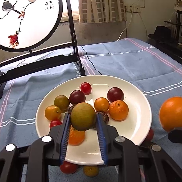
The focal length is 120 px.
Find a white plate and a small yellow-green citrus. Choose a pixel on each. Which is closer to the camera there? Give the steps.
White plate: pixel (141, 114), depth ≈ 23.8 cm
Small yellow-green citrus: pixel (83, 116), depth ≈ 10.8 cm
Compare the depths: 10.8 < 23.8
Closer to the camera: small yellow-green citrus
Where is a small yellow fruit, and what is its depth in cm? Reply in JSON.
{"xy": [91, 171], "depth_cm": 15.7}
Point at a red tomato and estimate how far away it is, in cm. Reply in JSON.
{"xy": [68, 167], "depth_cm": 16.5}
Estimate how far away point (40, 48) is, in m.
1.06
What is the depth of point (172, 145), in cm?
17.5
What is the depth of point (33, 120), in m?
0.29
